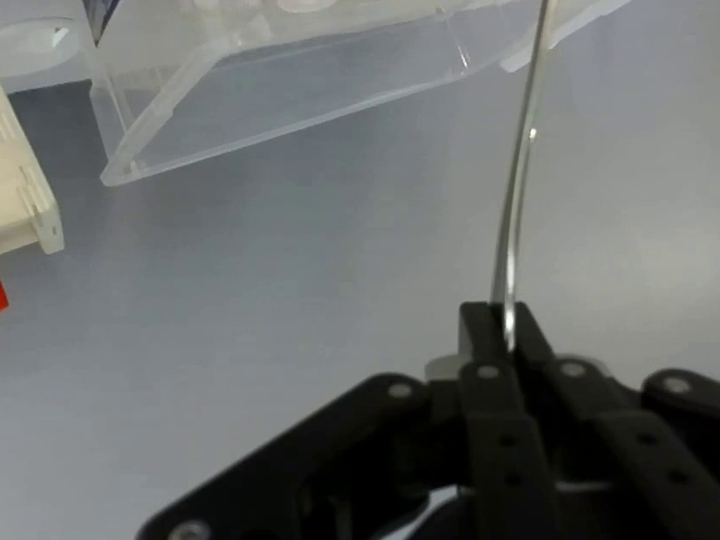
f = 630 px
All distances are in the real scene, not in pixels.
Operator: Tell me the distance between the point at (614, 227) and the point at (322, 301).
Robot: 48.5 centimetres
Operator: ok so the point at (583, 132) and the point at (654, 39), which one is further away from the camera in this shot
Robot: the point at (654, 39)
Operator: Depth of the point at (322, 301) from the viewer?
Robot: 59.3 centimetres
Operator: How far away does the point at (406, 468) sit from the point where this was shot?
Robot: 12.2 centimetres
